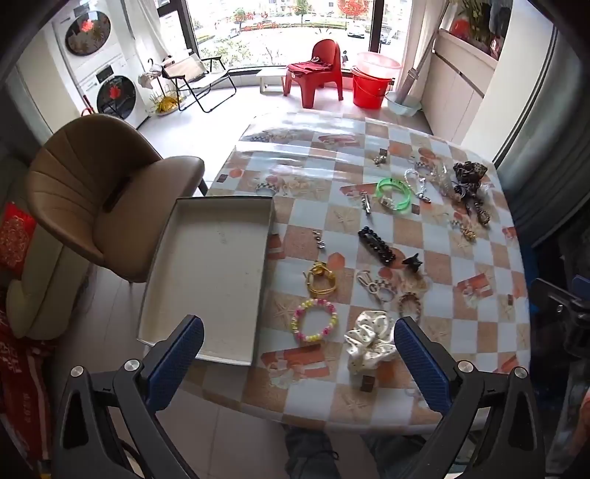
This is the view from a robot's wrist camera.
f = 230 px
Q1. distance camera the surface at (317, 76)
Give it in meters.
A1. It's 1.34 m away.

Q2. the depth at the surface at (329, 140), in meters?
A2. Estimated at 0.53 m.

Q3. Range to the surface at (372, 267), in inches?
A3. Approximately 15 in.

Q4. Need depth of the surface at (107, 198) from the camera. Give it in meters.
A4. Approximately 0.65 m.

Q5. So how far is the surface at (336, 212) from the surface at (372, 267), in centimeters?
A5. It comes to 13 cm.

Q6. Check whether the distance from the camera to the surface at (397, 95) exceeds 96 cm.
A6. yep

